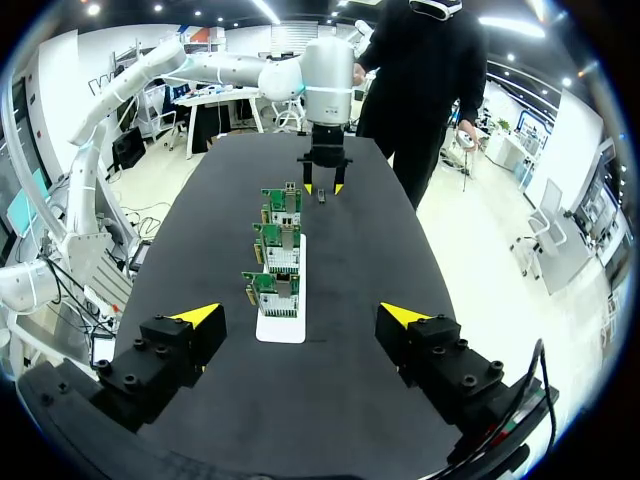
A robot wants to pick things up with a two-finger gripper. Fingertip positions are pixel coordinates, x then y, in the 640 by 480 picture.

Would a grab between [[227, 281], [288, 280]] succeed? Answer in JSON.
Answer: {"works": false, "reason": "finger_hits_object"}

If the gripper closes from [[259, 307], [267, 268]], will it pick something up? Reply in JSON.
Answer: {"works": true}

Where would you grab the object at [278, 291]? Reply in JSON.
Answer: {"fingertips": [[240, 287], [307, 287]]}

